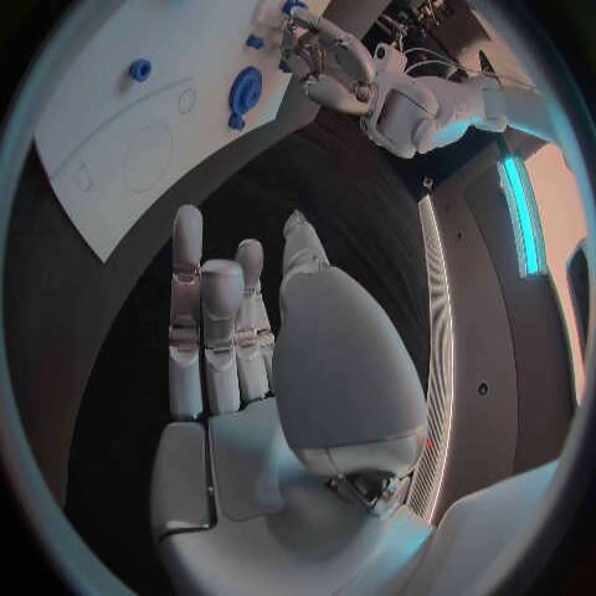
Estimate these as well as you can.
i need the depth for the surface at (x=214, y=144)
Answer:
19.5 cm
which of the surface at (x=183, y=137) and the surface at (x=157, y=211) does the camera see from farther away
Answer:
the surface at (x=157, y=211)
Taking depth into account, what's the distance between the surface at (x=255, y=116) and the surface at (x=165, y=204)?
Answer:
20.0 cm
Verify: the surface at (x=165, y=204) has smaller depth from the camera than the surface at (x=255, y=116). Write 1 for yes and 0 for no.
Answer:
1
Guess how far the surface at (x=237, y=124) is from the lens.
Answer:
18.9 cm
How far back from the lens is the surface at (x=176, y=206)?
Answer:
21.1 cm
